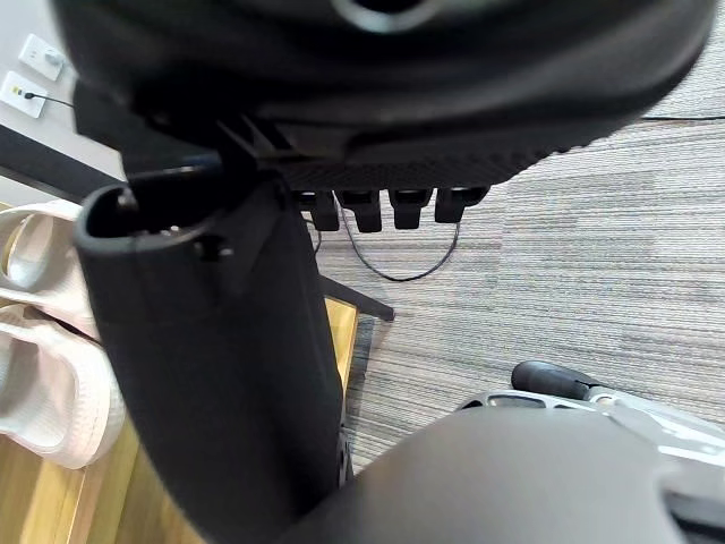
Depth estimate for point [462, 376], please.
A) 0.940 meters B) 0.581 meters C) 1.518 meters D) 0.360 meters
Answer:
B)
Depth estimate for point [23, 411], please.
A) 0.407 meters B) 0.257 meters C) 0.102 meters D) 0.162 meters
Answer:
B)
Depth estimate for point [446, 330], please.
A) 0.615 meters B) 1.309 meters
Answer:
A)
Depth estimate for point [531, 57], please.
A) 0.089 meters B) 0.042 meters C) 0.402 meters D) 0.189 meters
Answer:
B)
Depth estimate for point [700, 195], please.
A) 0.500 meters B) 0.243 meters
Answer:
A)
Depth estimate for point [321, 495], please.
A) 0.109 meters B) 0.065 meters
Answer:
B)
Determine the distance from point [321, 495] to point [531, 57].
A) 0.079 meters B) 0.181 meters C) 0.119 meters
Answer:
A)
